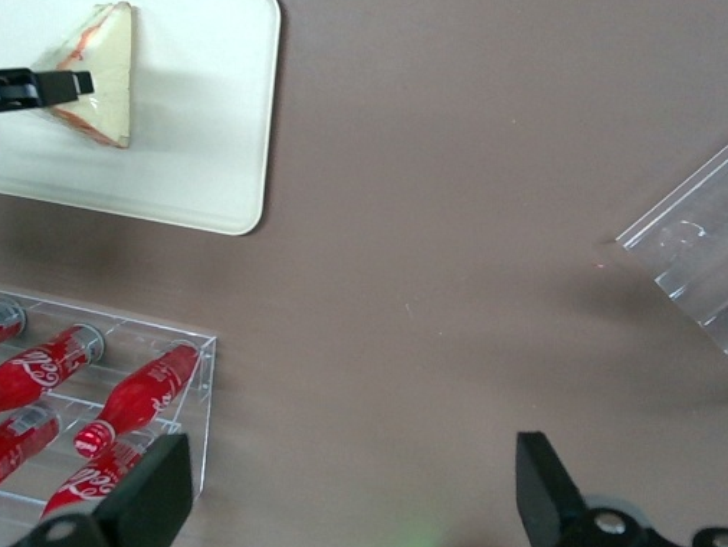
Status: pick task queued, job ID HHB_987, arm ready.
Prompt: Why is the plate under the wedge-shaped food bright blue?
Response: The plate isn't blue; it's white.

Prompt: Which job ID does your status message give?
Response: HHB_987

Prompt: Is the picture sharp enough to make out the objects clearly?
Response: Yes, it's mostly sharp.

Prompt: Tell me how far into the scene the tray at [197, 88] sits, measured from the camera. Roughly is fine.
Response: 589 millimeters.

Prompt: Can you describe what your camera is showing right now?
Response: I see a brownish-grey surface with a wrapped sandwich on a white tray, red drink bottles in a clear container, another clear plastic item at the right edge, and dark gripper parts at the bottom.

